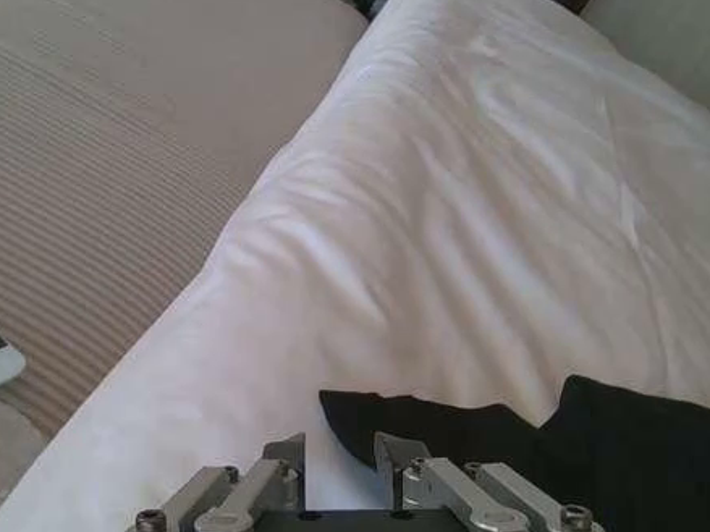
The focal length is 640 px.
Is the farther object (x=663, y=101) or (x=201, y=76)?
(x=663, y=101)

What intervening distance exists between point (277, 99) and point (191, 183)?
286 millimetres

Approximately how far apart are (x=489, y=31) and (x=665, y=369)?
0.68m

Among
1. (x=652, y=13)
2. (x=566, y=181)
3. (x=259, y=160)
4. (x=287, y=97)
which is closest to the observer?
(x=566, y=181)

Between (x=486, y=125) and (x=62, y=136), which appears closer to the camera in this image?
(x=62, y=136)

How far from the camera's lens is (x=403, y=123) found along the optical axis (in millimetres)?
594

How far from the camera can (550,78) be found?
3.067 feet

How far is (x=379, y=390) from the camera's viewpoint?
0.32 m

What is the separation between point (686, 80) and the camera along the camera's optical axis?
3.22m

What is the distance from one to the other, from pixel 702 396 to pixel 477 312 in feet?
0.60

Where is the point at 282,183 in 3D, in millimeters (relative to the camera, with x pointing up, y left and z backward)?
(64, 58, -502)

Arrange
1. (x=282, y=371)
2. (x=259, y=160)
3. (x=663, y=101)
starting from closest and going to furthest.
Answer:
(x=282, y=371) → (x=259, y=160) → (x=663, y=101)

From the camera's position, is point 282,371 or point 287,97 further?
point 287,97

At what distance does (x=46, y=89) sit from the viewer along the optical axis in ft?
2.18

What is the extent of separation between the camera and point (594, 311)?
0.49m

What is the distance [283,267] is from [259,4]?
2.948ft

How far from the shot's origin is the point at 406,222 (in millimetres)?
471

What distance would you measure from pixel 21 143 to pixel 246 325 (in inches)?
15.54

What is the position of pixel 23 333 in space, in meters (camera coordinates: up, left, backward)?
(-0.049, 0.239, -0.441)

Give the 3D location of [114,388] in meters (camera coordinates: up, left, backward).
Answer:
(-0.064, 0.125, -0.319)

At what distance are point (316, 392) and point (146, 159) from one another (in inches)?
17.72

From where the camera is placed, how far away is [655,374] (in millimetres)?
457

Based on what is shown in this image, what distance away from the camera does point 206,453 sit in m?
0.25
